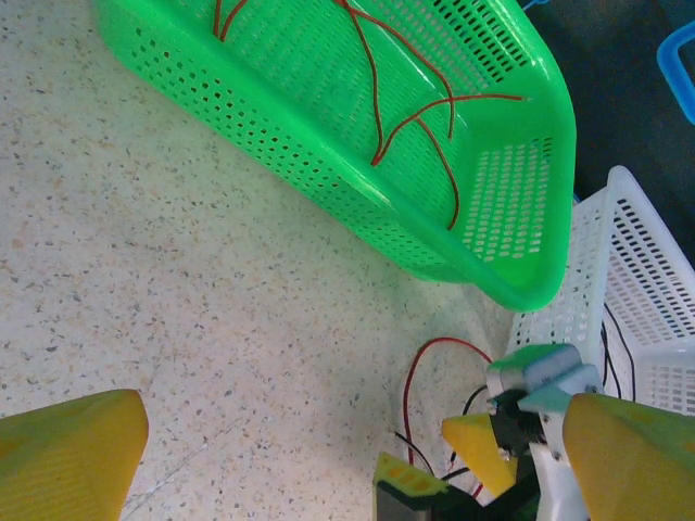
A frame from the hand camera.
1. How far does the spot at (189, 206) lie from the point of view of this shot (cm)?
Looks like 25.3cm.
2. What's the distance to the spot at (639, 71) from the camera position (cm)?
I'd estimate 46.2cm.
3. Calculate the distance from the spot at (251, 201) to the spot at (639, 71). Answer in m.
Around 0.460m.
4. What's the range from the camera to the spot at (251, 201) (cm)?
The spot at (251, 201) sits about 27.9cm away.
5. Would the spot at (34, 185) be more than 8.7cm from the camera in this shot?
Yes
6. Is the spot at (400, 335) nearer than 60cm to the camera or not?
Yes
